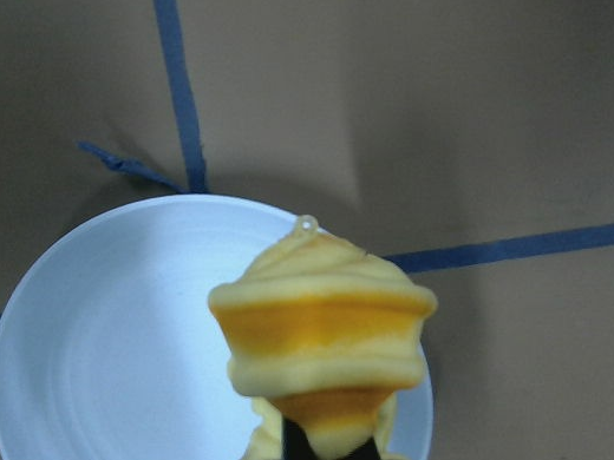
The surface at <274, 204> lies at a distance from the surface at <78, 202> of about 93 mm.
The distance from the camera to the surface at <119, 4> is 239 mm.
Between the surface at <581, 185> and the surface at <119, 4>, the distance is 219 mm.
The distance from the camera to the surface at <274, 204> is 254 mm.
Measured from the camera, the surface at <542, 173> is 250 mm away.
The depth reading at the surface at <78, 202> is 255 mm.
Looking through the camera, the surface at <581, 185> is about 250 mm away.
